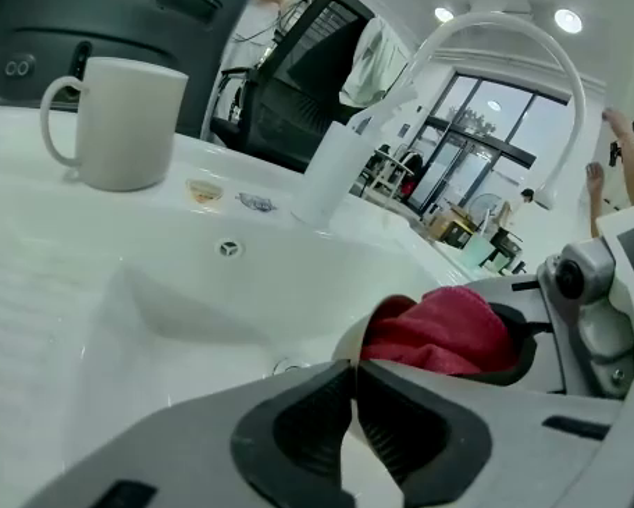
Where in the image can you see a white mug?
(123, 120)

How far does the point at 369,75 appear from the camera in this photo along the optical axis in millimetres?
519

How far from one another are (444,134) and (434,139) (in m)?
0.276

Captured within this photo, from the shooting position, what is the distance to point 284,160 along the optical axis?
2.430ft

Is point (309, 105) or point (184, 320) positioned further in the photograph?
point (309, 105)

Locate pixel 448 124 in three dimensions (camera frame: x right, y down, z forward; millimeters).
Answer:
(3085, -3201, 4048)

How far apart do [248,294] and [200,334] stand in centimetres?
7.4

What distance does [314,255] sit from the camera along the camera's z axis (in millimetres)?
253

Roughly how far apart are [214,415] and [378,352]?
0.311 ft

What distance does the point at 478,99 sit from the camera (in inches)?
134.24

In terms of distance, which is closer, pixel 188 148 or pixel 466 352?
pixel 466 352

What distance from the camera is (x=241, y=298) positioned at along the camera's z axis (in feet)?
0.782

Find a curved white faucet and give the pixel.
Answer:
[497,21]

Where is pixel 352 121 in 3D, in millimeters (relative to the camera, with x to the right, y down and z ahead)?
(35, -143, 204)

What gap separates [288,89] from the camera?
615mm

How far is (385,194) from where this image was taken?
3.496 m

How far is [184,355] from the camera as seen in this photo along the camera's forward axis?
0.203 metres

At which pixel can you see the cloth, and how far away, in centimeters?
(445, 329), 9.7 centimeters

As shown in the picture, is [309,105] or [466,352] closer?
[466,352]

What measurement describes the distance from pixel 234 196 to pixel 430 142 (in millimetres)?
5756
